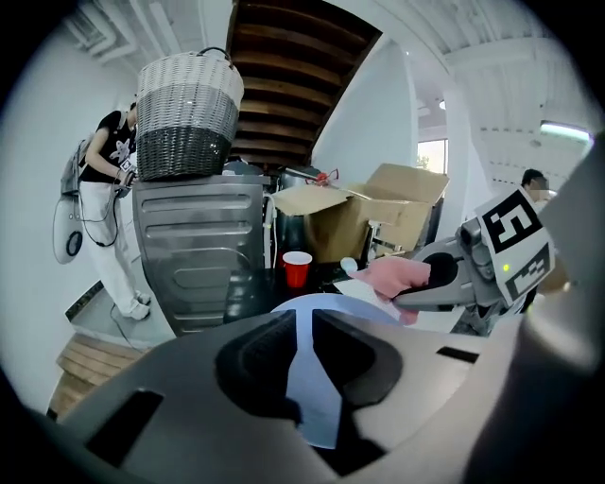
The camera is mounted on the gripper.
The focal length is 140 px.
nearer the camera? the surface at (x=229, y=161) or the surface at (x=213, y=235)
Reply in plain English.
Of the two, the surface at (x=229, y=161) and the surface at (x=213, y=235), the one nearest the camera is the surface at (x=213, y=235).
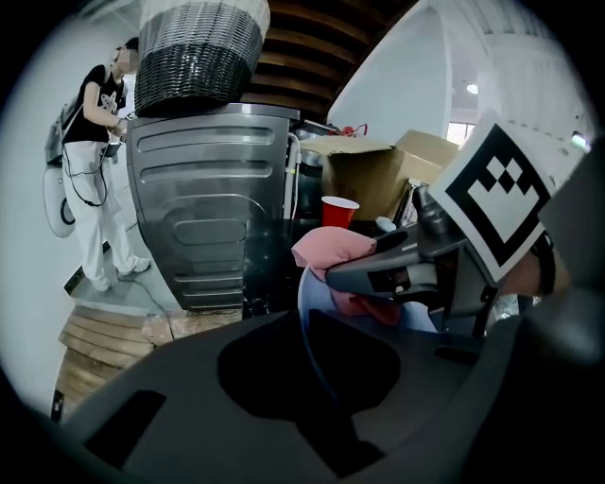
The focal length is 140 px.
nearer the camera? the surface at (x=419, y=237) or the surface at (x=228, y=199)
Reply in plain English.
Of the two, the surface at (x=419, y=237) and the surface at (x=228, y=199), the one nearest the camera is the surface at (x=419, y=237).
